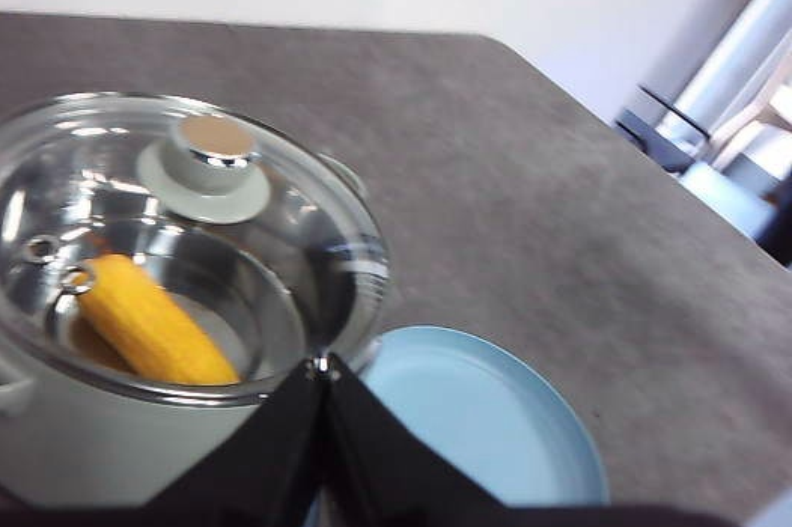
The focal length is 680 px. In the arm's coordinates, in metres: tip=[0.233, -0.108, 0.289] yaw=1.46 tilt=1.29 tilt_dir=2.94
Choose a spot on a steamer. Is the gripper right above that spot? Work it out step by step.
Steamer: pixel (115, 432)
Going straight down, the gripper lands: below the picture
Error right in the picture ≈ -0.042 m
Error up in the picture ≈ 0.095 m
Picture right, in the arm's axes = (cos(yaw), sin(yaw)) = (cos(1.46), sin(1.46)) = (0.111, 0.994)
Picture up, in the arm's axes = (-sin(yaw), cos(yaw)) = (-0.994, 0.111)
Move = error right × picture right + error up × picture up = -0.042 × (0.111, 0.994) + 0.095 × (-0.994, 0.111) = (-0.099, -0.031) m
Goal = tip + move = (0.233, -0.108) + (-0.099, -0.031) = (0.134, -0.139) m
Distance to move = √((-0.099)² + (-0.031)²) = 0.104 m
Lined up (within 0.02 m)? 0.104 ≥ 0.02, so no
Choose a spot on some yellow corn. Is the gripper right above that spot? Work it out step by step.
Yellow corn: pixel (154, 324)
Going straight down, the gripper lands: below the picture
Error right in the picture ≈ -0.038 m
Error up in the picture ≈ 0.180 m
Picture right, in the arm's axes = (cos(yaw), sin(yaw)) = (cos(1.46), sin(1.46)) = (0.111, 0.994)
Picture up, in the arm's axes = (-sin(yaw), cos(yaw)) = (-0.994, 0.111)
Move = error right × picture right + error up × picture up = -0.038 × (0.111, 0.994) + 0.180 × (-0.994, 0.111) = (-0.183, -0.018) m
Goal = tip + move = (0.233, -0.108) + (-0.183, -0.018) = (0.050, -0.126) m
Distance to move = √((-0.183)² + (-0.018)²) = 0.184 m
Lined up (within 0.02 m)? 0.184 ≥ 0.02, so no
